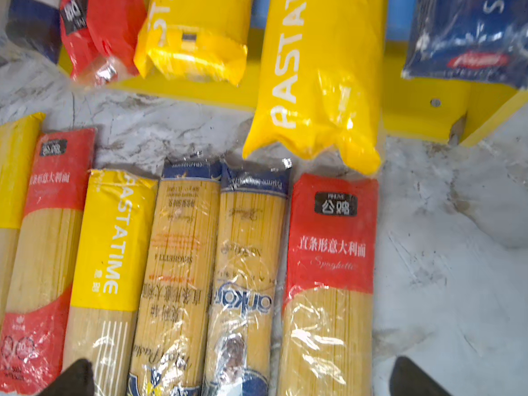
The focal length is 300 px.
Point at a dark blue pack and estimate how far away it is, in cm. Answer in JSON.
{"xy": [490, 11], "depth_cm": 14.9}
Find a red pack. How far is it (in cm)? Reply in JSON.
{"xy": [29, 360], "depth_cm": 32.0}
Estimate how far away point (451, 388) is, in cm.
26.9
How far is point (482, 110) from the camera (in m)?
0.277
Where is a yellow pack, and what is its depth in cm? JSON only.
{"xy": [322, 53], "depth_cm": 16.9}
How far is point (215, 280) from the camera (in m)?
0.309
